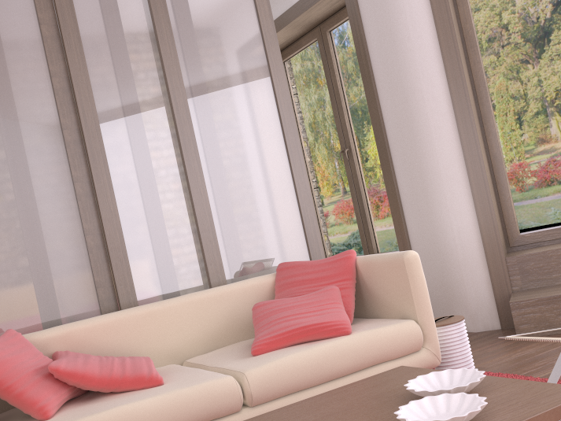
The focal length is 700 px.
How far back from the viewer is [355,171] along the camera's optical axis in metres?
6.36

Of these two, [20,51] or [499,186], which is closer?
[20,51]

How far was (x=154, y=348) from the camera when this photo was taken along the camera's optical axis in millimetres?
3583

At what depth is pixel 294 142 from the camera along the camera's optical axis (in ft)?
14.5

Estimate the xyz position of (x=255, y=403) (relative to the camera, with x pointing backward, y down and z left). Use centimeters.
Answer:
(-295, 82, 11)

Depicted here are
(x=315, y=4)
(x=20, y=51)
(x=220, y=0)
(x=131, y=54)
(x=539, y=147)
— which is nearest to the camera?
(x=20, y=51)

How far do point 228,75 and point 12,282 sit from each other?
1760 millimetres

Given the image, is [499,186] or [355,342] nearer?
[355,342]

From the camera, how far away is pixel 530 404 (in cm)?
190

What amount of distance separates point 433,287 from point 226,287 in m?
2.00

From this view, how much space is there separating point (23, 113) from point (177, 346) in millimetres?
1518

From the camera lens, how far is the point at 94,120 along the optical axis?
12.8 feet

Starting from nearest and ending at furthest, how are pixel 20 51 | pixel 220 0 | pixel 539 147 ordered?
pixel 20 51
pixel 220 0
pixel 539 147

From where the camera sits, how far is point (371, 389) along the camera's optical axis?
240 centimetres

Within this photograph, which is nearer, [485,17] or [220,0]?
[220,0]

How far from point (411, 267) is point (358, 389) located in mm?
1140

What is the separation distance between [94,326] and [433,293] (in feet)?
8.97

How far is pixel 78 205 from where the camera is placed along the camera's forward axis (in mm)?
3839

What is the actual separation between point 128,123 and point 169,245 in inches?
29.1

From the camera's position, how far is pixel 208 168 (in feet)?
13.6

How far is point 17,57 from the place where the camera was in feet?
12.4

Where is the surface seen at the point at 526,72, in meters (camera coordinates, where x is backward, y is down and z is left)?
(-5.07, -0.98, -1.75)

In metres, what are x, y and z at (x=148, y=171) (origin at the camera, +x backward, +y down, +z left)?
(-4.01, -0.22, 0.76)
